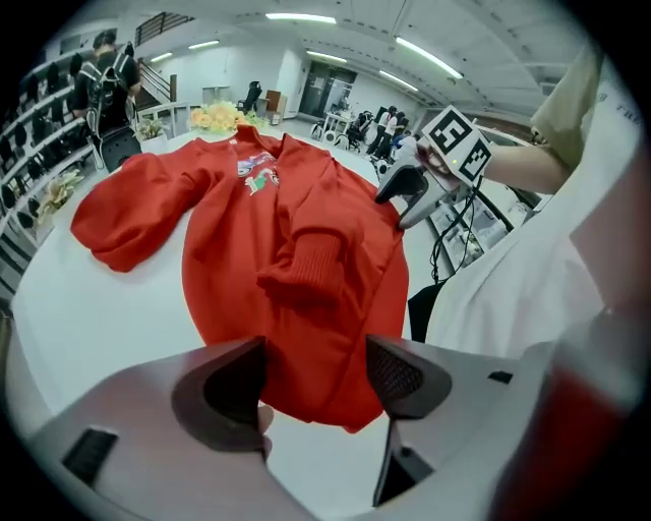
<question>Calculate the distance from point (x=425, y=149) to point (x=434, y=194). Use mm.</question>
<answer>71</answer>
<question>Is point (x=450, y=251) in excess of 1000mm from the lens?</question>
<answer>yep</answer>
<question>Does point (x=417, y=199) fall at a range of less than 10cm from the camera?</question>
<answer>nope</answer>
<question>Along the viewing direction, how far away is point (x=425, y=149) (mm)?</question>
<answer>171</answer>
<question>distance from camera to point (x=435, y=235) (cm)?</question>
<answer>215.0</answer>
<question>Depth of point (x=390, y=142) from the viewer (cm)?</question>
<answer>347.0</answer>
